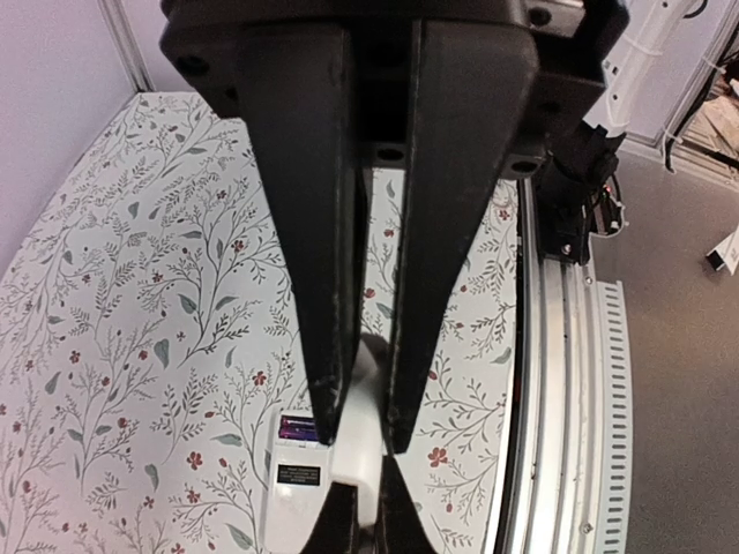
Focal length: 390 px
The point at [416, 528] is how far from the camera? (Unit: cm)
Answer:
6
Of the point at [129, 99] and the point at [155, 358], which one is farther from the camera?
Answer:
point at [129, 99]
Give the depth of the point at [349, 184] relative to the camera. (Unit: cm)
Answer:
6
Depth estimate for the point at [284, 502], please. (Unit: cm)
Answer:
29
